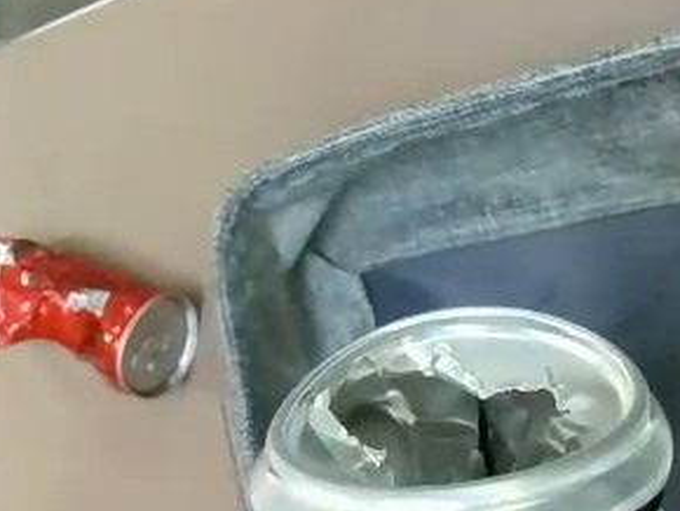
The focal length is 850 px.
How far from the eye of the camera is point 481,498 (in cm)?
8.6

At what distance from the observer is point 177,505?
406mm

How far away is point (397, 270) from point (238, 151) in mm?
103

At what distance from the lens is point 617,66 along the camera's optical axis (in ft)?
0.866

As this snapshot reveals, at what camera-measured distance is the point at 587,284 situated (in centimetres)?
32.5

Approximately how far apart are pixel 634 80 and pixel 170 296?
0.233m

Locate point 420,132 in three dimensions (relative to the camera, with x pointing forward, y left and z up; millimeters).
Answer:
(294, -28, 43)

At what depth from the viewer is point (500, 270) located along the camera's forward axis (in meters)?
0.338

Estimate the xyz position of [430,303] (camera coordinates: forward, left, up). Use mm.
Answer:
(347, -37, -20)

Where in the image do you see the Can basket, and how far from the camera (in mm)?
(535,153), 324 mm

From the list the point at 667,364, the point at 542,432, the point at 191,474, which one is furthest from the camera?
the point at 191,474

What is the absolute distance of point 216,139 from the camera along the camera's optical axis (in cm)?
40.6

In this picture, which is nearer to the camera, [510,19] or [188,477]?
[510,19]

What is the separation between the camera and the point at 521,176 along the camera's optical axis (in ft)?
1.081

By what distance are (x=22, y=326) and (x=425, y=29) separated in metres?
0.243

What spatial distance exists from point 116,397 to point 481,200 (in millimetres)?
214

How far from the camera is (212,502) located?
0.397 meters

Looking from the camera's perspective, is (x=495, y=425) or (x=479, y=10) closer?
(x=495, y=425)
